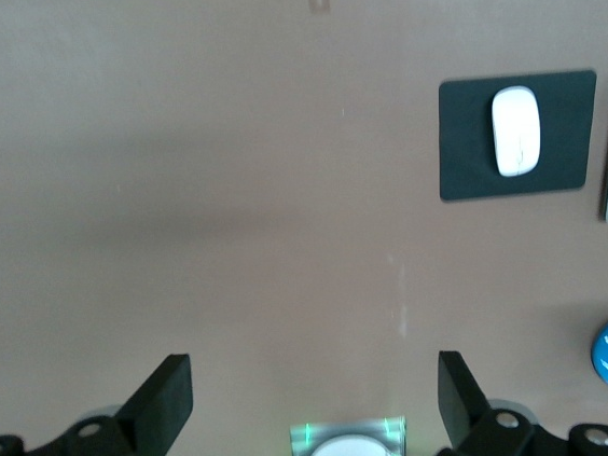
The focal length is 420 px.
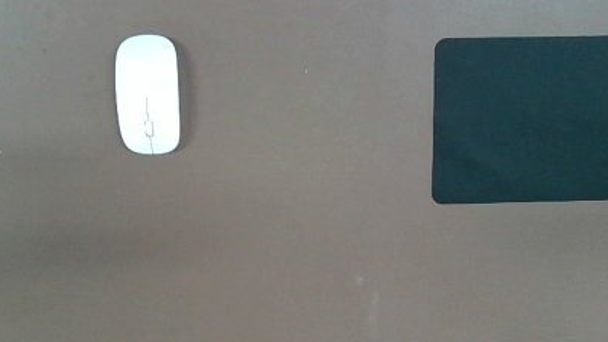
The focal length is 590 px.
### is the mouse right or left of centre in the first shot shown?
right

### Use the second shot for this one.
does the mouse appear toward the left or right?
left

